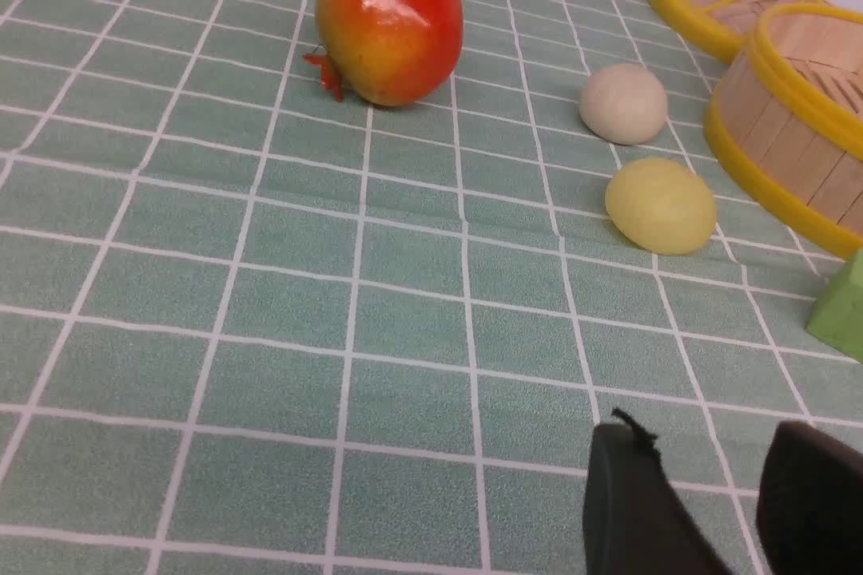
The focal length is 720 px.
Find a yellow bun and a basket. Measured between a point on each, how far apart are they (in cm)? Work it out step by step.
Yellow bun: at (661, 202), depth ≈ 35.3 cm
Basket: at (821, 106), depth ≈ 38.7 cm
Difference across the image ≈ 11.1 cm
Depth difference = 38.7 - 35.3 = 3.4 cm
Distance = √(difference across the image² + depth difference²) = √(11.1² + 3.4²) = 11.6 cm
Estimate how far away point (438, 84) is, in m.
0.390
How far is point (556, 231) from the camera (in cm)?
36.6
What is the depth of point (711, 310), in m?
0.352
